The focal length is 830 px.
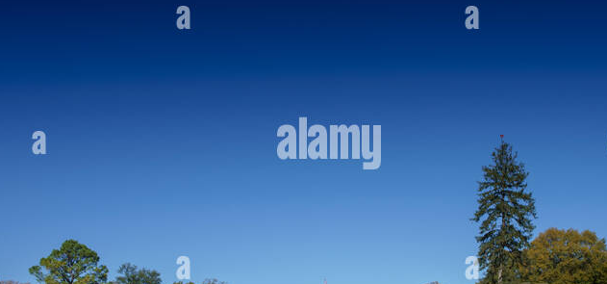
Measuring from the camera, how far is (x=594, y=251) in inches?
2226

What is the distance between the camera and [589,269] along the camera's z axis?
5131cm

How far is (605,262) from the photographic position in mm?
52196

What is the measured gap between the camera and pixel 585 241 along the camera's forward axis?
57.7m

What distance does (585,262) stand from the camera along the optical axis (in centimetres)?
5399

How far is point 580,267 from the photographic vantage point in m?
53.2
